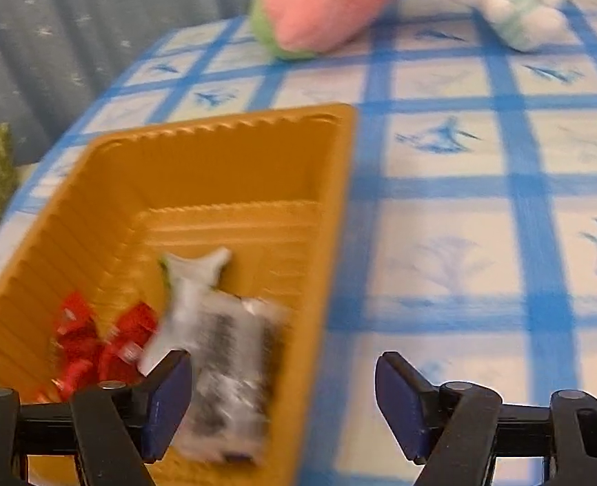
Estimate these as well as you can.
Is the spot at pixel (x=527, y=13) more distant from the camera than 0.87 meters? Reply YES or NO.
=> NO
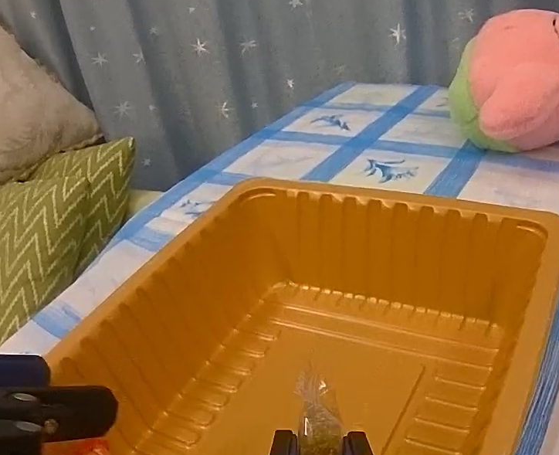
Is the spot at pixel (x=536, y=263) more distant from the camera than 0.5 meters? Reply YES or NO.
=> NO
